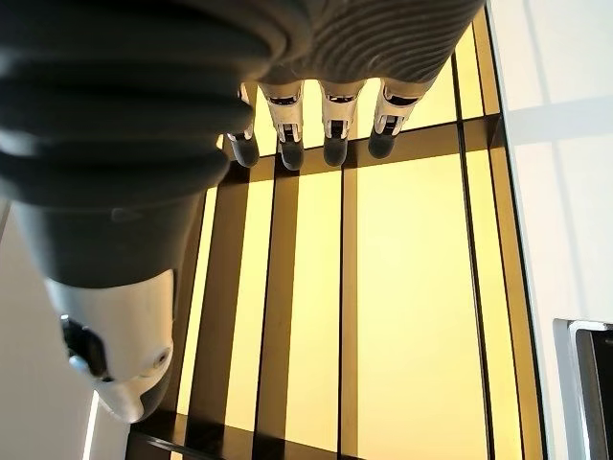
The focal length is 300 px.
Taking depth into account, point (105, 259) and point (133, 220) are 1.1 centimeters apart.
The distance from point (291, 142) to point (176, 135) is 11.5 centimeters.
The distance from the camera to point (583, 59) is 62.8 centimeters.
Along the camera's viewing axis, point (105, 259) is 6.4 centimeters out.
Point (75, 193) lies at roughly 5.5 centimeters from the camera.
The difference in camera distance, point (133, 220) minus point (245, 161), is -12.0 centimeters.
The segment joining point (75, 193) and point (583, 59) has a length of 95.3 centimeters.
